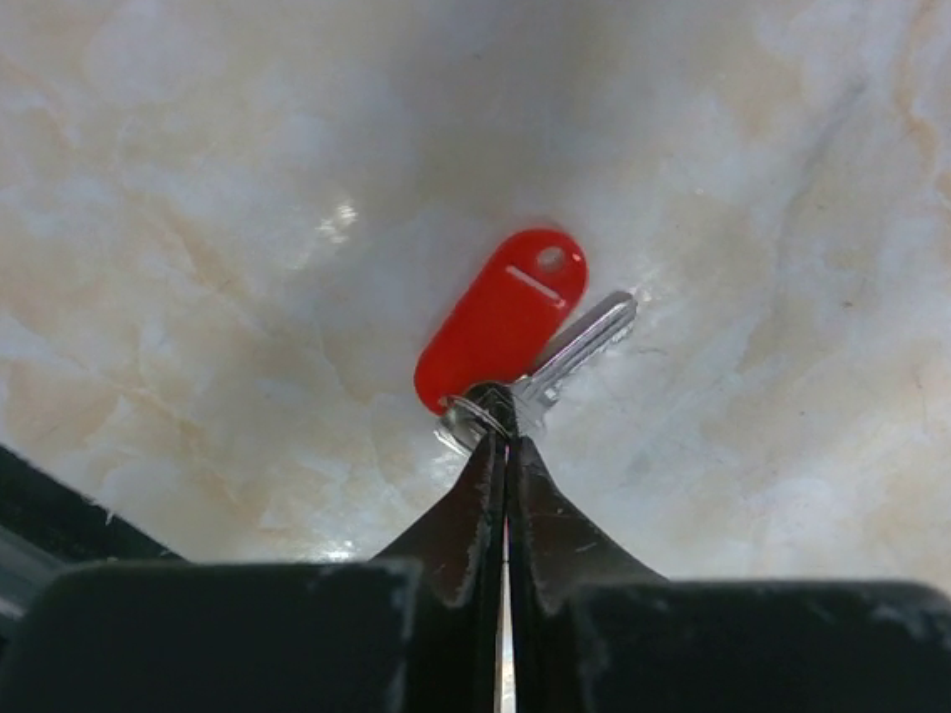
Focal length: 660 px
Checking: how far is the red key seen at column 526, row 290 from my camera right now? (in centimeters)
13.7
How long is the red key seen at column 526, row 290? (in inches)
1.9
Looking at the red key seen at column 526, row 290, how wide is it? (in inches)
0.8
